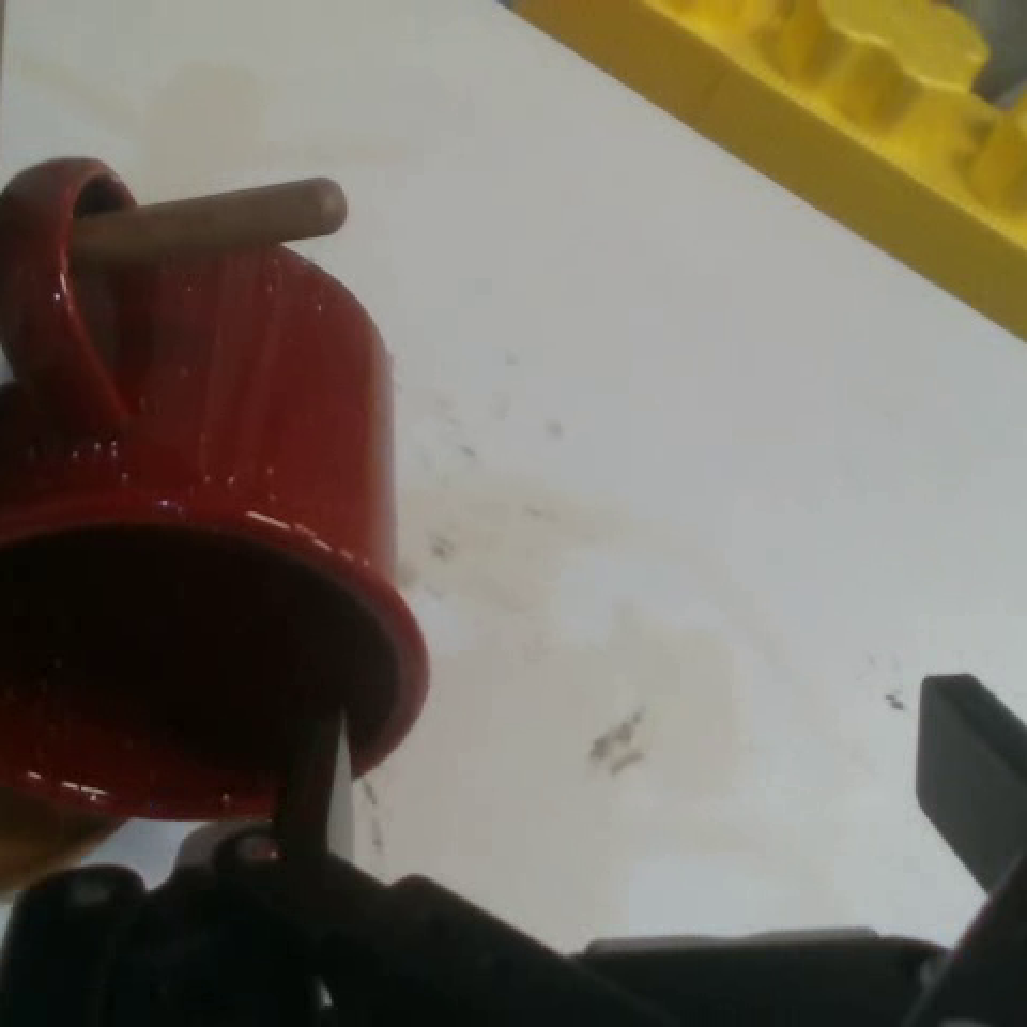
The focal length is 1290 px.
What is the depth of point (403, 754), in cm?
35.3
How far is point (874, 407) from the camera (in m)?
0.517
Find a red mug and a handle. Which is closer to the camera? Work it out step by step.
Red mug: pixel (155, 587), depth: about 30.2 cm
Handle: pixel (31, 287), depth: about 21.0 cm
Depths: 21.0 < 30.2
Closer: handle
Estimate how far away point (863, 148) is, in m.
0.835
